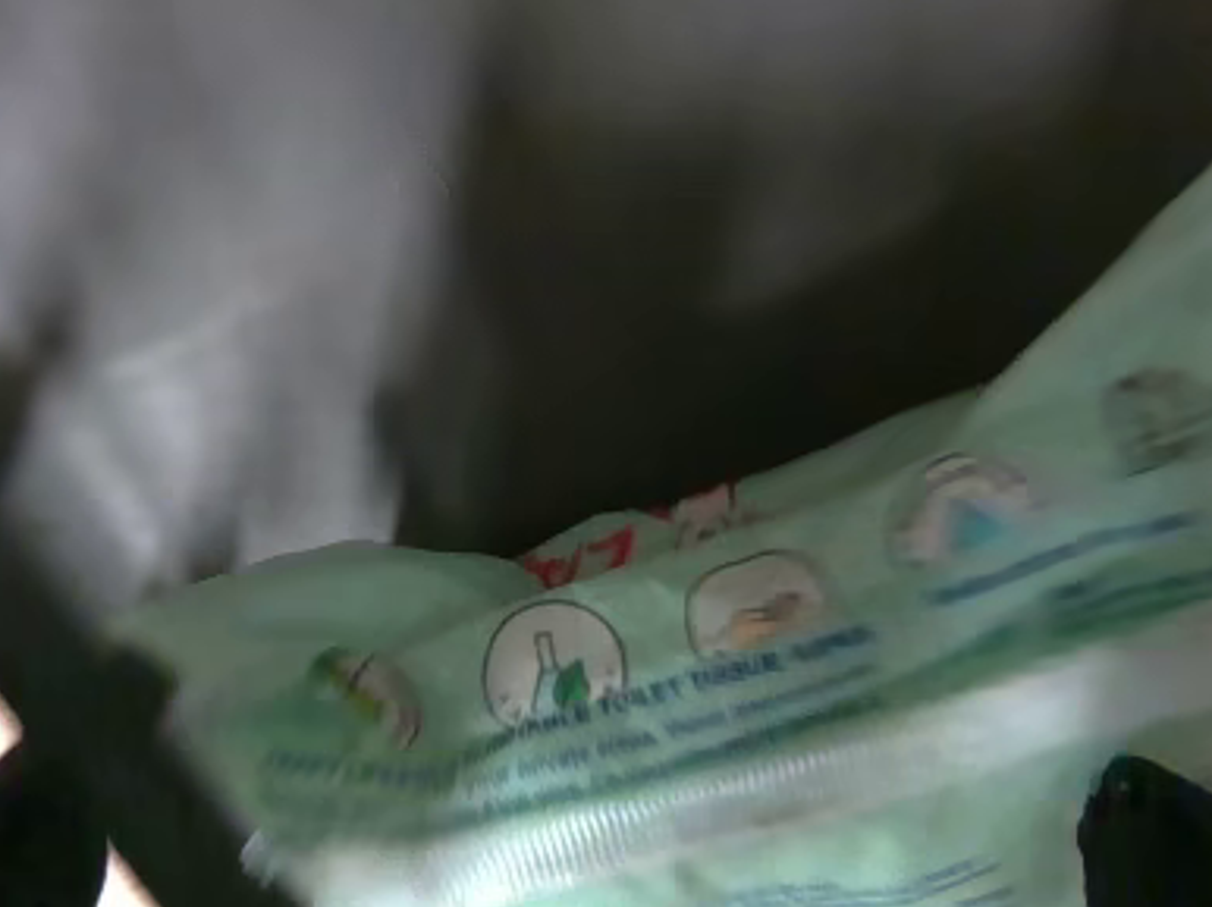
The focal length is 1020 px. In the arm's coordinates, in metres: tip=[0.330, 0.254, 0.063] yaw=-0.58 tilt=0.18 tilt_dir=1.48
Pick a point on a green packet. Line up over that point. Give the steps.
Green packet: pixel (676, 789)
Spot straight below the gripper: (570, 823)
Gap right in the picture: about 0.009 m
Gap up in the picture: about 0.004 m
Picture right, in the arm's axes = (cos(yaw), sin(yaw)) = (cos(-0.58), sin(-0.58)) = (0.836, -0.548)
Picture up, in the arm's axes = (-sin(yaw), cos(yaw)) = (0.548, 0.836)
Move = gap right * picture right + gap up * picture up = 0.009 * (0.836, -0.548) + 0.004 * (0.548, 0.836) = (0.010, -0.002) m
New position = tip + move = (0.330, 0.254) + (0.010, -0.002) = (0.340, 0.252) m
Distance to move = sqrt(0.010^2 + (-0.002)^2) = 0.010 m
Lined up to begin with (within 0.02 m)? 0.010 < 0.02, so yes
